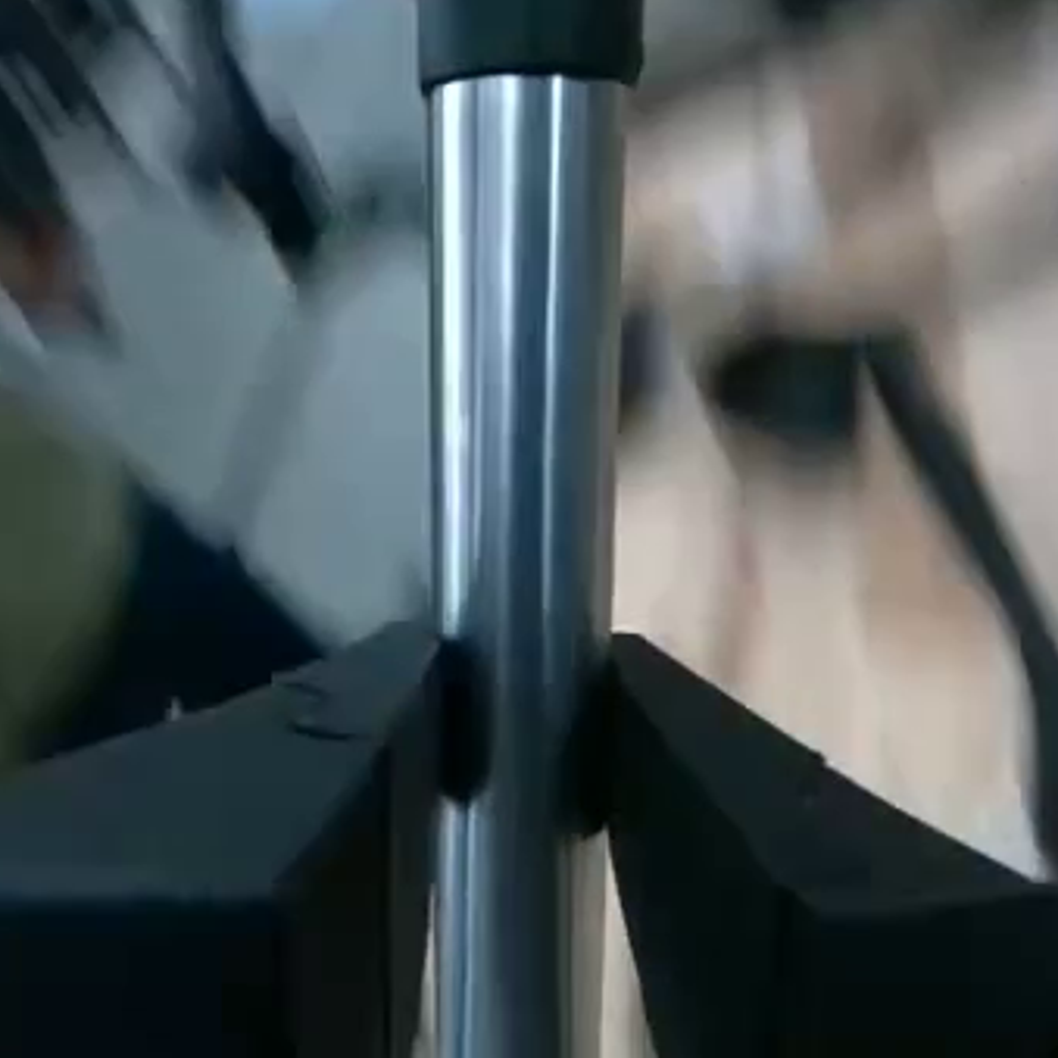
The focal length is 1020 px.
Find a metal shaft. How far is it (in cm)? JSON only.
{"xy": [529, 126], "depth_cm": 8.7}
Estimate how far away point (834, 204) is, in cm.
55.5
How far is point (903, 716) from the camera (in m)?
0.377
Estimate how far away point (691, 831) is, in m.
0.074
